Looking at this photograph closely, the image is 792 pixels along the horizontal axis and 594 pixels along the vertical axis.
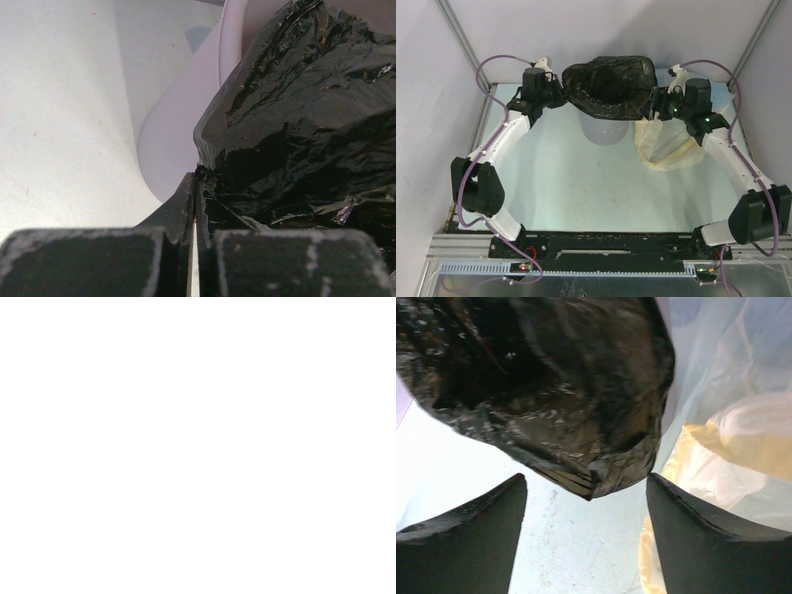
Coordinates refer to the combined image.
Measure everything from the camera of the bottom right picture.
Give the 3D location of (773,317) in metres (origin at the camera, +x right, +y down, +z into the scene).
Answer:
(0.194, -0.139, 0.292)

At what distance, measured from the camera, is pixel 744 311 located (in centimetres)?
32.8

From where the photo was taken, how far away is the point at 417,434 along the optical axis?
0.620 m

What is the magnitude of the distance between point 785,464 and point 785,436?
0.059 ft

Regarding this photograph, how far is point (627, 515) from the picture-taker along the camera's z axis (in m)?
0.386

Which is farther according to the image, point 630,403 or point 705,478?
point 705,478

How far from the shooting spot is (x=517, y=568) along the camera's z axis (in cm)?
43.2

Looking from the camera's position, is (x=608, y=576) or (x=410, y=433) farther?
(x=410, y=433)

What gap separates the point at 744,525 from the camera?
3.02 inches

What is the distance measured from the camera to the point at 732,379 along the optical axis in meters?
0.338

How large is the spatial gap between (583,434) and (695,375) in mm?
304

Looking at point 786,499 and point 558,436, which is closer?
point 558,436

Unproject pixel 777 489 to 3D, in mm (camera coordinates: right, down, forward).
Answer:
(220, 53, 323)

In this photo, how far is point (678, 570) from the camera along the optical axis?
0.099 metres

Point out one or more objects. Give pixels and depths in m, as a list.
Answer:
- trash bag (557,389): 0.153 m

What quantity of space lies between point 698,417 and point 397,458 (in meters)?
0.679

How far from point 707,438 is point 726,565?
0.785 ft

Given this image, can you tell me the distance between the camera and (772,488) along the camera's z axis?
1.069 feet
